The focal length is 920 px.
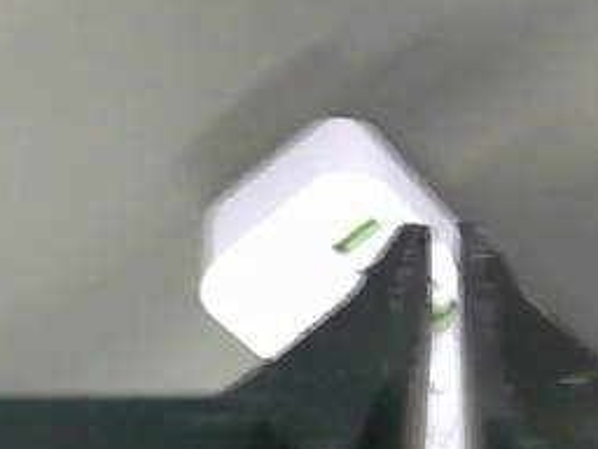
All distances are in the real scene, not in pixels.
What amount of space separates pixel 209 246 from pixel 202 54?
4.5 cm

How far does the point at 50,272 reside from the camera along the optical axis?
0.793ft

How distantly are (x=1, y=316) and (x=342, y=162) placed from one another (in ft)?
0.332

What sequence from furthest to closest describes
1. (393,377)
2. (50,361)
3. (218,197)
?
(50,361), (218,197), (393,377)

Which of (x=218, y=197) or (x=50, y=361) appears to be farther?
(x=50, y=361)

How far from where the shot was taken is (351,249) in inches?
8.39

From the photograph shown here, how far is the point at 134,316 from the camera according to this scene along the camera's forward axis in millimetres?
252

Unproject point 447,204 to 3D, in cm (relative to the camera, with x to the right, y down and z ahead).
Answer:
(4.0, -0.5, 24.4)

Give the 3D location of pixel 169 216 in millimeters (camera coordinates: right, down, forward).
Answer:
(-32, -3, 237)

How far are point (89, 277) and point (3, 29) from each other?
0.067m

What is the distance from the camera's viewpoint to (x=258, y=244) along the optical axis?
0.209 metres

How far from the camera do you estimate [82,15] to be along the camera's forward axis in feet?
0.682

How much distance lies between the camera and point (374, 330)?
3.95 inches

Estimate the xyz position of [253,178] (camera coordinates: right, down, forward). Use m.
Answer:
(-0.011, -0.012, 0.228)

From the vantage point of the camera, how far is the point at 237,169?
23.2 centimetres

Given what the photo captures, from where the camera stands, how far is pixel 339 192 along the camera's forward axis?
204 millimetres

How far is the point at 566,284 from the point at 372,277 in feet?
0.529

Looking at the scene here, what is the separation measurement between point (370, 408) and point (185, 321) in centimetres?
17.9

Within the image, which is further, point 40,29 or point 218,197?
point 218,197

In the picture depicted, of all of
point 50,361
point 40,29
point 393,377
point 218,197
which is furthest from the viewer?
point 50,361

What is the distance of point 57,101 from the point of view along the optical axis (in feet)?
0.716

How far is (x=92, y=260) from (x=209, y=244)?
0.117 feet
